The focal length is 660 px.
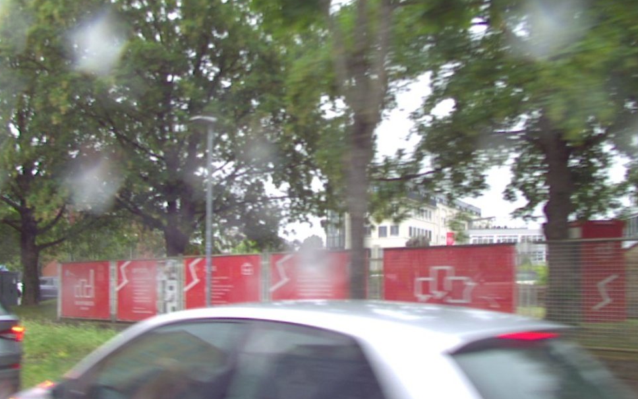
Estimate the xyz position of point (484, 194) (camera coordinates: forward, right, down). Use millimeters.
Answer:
(16394, 3983, -80)

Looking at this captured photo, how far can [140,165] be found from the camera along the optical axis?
15.2 m

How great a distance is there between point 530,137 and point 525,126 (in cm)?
25

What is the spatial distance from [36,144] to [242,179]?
7981mm

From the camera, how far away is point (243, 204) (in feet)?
66.4

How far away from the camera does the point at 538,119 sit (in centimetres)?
1289

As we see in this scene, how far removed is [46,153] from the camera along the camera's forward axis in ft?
54.1

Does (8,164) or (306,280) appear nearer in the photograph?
(306,280)

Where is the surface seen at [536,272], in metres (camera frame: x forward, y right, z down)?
(9.74, 3.12, 1.04)

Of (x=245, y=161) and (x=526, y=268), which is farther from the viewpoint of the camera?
(x=245, y=161)

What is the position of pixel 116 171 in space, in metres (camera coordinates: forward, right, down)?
(14.89, -4.65, -0.63)

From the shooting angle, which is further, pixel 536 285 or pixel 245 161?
pixel 245 161

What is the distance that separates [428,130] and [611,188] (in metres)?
6.74

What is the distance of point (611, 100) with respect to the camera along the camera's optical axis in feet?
25.6

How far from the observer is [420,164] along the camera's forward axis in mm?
13506

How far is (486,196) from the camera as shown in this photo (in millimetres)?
16685

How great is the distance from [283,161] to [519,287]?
44.6 feet

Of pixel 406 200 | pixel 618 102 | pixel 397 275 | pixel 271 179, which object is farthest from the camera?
pixel 271 179

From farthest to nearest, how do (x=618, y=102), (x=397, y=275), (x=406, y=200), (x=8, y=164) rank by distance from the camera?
(x=8, y=164)
(x=406, y=200)
(x=397, y=275)
(x=618, y=102)

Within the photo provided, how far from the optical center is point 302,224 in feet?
72.1

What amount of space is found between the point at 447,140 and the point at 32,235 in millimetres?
17053

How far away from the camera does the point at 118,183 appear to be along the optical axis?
1537cm

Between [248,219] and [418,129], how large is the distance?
10638mm
